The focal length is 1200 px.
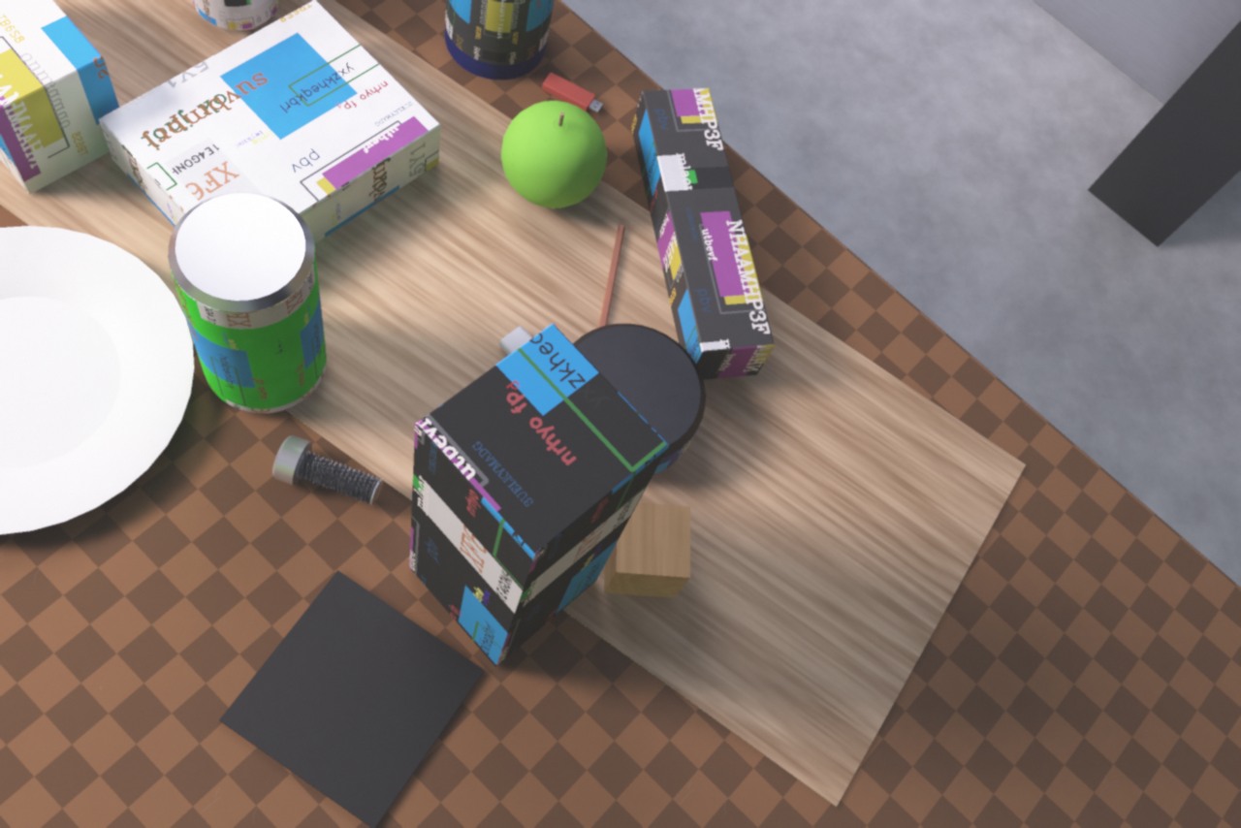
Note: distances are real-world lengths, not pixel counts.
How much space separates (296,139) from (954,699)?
0.485 meters

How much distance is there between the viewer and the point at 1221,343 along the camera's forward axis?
1.681 meters

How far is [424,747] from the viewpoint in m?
0.596

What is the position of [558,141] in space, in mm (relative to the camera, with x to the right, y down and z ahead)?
(-36, -158, 693)

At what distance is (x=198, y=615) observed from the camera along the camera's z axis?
0.607 metres

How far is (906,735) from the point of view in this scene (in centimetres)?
64.4

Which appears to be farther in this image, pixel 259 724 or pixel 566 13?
pixel 566 13

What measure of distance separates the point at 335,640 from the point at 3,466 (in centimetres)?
19.3

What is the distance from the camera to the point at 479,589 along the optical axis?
54.4cm

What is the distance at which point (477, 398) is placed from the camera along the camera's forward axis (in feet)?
1.542

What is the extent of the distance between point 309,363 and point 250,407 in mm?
45

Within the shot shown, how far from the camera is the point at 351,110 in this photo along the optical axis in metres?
0.698

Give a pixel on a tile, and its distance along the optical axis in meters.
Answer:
(353, 698), 0.600 meters

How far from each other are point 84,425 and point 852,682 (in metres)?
0.432

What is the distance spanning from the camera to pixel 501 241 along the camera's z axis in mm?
725

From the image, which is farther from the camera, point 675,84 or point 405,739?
point 675,84

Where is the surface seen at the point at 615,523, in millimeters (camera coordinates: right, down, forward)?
(-2, 49, 533)

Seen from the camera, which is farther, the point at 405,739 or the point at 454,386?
the point at 454,386
